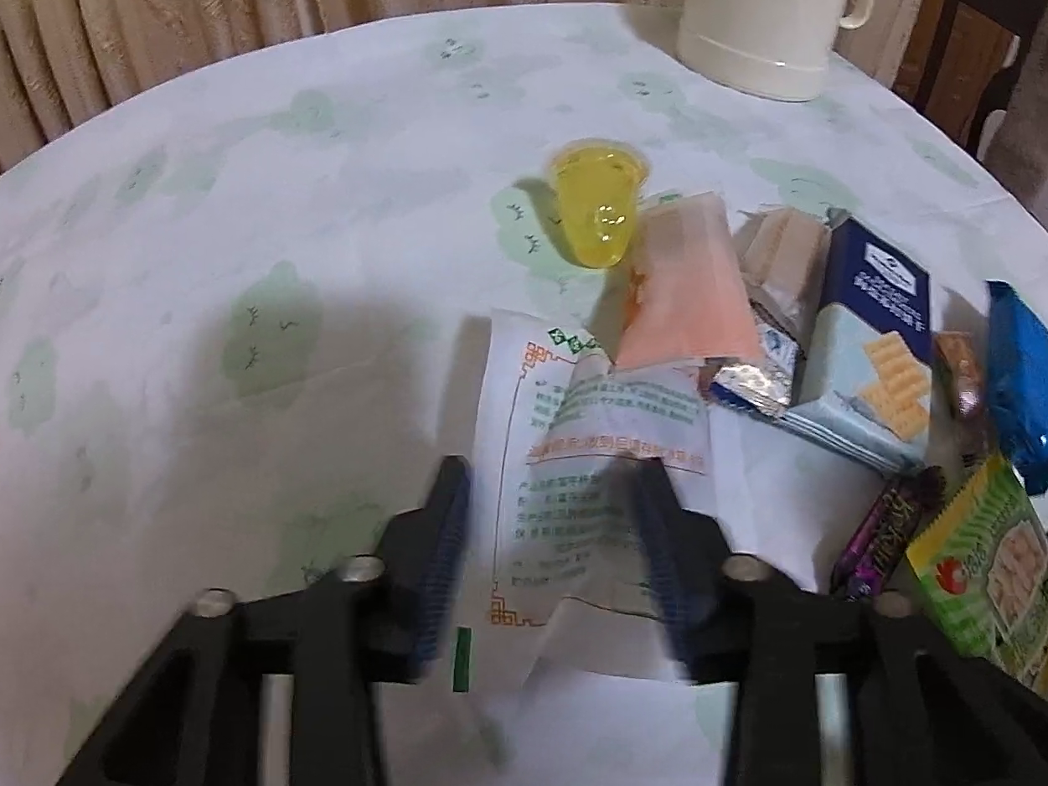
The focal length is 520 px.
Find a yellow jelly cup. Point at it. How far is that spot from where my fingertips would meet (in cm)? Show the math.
Where the fingertips would meet: pixel (552, 474), depth ~ 13.1 cm
Yellow jelly cup: pixel (600, 207), depth ~ 19.9 cm
Forward = object depth - fingertip depth = 19.9 - 13.1 = 6.8 cm
Right of the fingertips ~ 1.9 cm
Down from the fingertips ~ -8.8 cm
Total distance = sqrt(forward**2 + right**2 + down**2) = sqrt(6.8**2 + 1.9**2 + (-8.8)**2) = 11.3 cm
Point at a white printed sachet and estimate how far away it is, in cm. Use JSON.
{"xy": [583, 442], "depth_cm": 14.2}
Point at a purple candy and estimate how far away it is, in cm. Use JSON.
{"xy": [889, 525], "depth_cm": 12.9}
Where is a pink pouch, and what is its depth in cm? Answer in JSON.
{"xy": [684, 299], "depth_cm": 16.7}
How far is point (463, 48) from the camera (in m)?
0.34
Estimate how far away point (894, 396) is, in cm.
15.2
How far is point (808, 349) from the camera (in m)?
0.16
